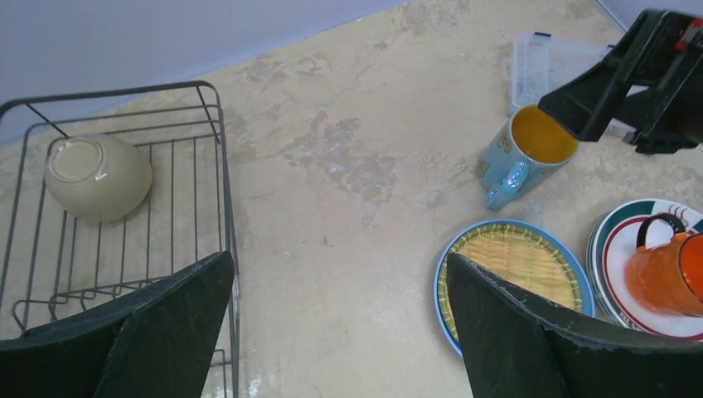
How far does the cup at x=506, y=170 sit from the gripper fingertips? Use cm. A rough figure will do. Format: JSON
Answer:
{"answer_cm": 36}
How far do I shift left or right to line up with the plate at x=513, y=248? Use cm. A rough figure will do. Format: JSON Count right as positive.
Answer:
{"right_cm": 21}
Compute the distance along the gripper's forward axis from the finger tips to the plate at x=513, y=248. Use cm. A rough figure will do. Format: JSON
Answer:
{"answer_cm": 18}
